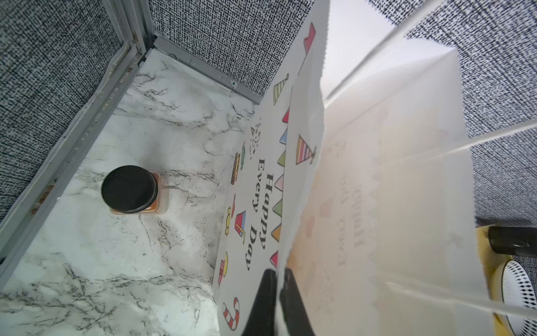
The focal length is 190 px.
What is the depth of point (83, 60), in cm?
28.4
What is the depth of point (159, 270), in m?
0.259
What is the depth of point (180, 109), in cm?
31.4
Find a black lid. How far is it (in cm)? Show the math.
Position in the image: (129, 188)
Edges: (129, 165), (129, 212)
Size in pixels = 212 − 165 = 47 px
Actual size ≈ 4.2 cm
Distance from the camera = focal length × actual size / size in pixels = 190 × 4.2 / 47 = 17.0 cm
